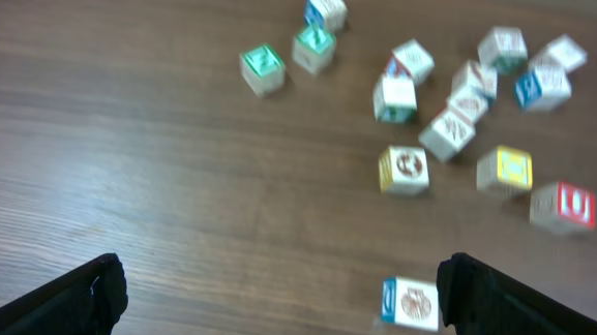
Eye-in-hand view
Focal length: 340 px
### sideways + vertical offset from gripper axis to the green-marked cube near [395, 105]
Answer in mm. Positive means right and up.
97, -21

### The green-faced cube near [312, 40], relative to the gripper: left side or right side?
right

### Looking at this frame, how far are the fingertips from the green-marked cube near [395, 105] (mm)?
237

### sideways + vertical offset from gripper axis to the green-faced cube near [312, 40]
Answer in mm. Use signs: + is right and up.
25, 28

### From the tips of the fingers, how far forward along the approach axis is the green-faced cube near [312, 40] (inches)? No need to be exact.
10

